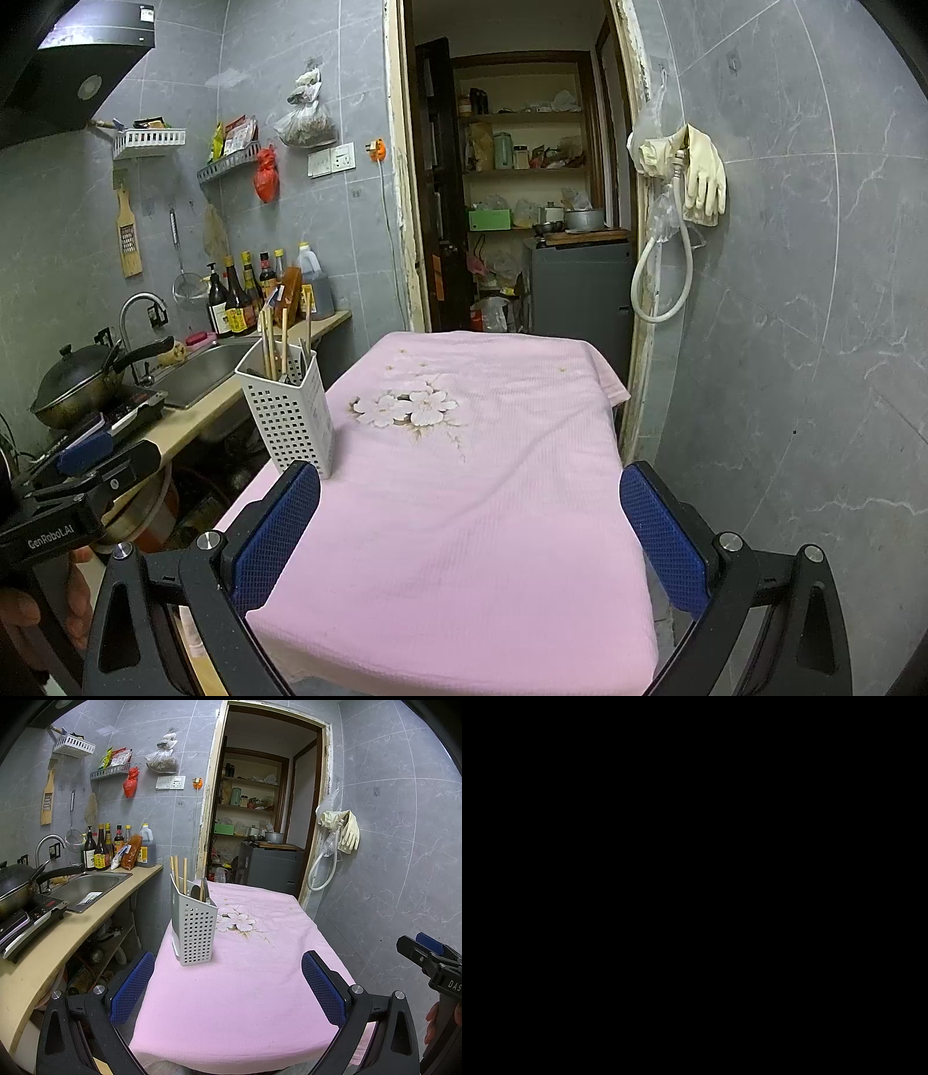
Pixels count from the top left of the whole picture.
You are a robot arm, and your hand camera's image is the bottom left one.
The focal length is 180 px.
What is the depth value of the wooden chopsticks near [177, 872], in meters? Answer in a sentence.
The wooden chopsticks near [177, 872] has a depth from the camera of 0.377 m.
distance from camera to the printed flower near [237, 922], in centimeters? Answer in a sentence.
Relative to the camera, the printed flower near [237, 922] sits at a depth of 55.2 cm.
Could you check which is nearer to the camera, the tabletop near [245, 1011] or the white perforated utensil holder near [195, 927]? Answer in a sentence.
Of the tabletop near [245, 1011] and the white perforated utensil holder near [195, 927], the shallower in depth is the tabletop.
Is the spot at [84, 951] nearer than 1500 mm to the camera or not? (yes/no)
Yes
